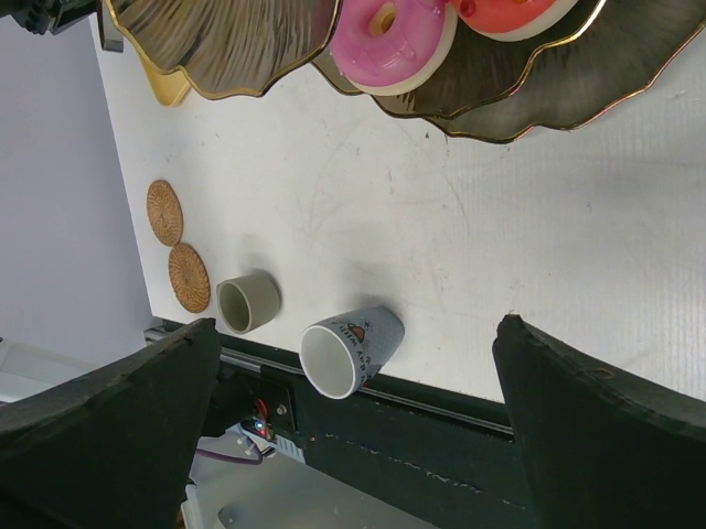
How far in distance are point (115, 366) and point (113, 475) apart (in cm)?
2.5

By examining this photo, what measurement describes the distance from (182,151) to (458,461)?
522 millimetres

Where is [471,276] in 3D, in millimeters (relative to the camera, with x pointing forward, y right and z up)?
(403, 101, -10)

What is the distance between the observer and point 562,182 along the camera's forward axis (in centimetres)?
33.7

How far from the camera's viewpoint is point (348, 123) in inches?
17.90

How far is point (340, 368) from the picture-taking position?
0.418 metres

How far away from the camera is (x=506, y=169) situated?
0.361 metres

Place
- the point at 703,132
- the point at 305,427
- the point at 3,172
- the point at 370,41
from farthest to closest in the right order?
1. the point at 3,172
2. the point at 305,427
3. the point at 703,132
4. the point at 370,41

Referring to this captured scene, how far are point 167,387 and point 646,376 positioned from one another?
13.21 inches

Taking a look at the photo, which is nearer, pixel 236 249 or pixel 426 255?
pixel 426 255

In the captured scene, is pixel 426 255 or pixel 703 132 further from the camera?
pixel 426 255

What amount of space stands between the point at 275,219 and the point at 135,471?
476 mm

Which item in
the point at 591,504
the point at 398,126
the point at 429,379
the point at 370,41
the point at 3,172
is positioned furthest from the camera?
the point at 3,172

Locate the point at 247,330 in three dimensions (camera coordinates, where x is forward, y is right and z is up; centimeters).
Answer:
(55.4, -12.2, -7.6)

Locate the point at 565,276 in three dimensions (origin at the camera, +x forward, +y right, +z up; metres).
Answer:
(0.350, 0.158, -0.009)

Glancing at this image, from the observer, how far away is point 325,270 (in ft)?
1.709

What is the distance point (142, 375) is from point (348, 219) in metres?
0.392

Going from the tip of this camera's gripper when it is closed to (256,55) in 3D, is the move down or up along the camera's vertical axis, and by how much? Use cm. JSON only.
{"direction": "up", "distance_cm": 8.5}

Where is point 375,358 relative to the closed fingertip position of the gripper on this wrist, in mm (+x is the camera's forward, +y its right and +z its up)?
(271, 19, -64)

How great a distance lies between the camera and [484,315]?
0.402 metres

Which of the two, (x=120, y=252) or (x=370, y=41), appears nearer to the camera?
(x=370, y=41)

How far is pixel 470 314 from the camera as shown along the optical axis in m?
0.412

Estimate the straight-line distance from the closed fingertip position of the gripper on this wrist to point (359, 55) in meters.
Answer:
0.152

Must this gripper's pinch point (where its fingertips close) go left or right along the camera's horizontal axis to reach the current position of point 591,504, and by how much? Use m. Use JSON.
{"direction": "right", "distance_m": 0.044}

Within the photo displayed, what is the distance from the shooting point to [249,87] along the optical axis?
15.1cm

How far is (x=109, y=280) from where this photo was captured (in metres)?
0.838

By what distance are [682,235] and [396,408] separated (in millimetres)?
314
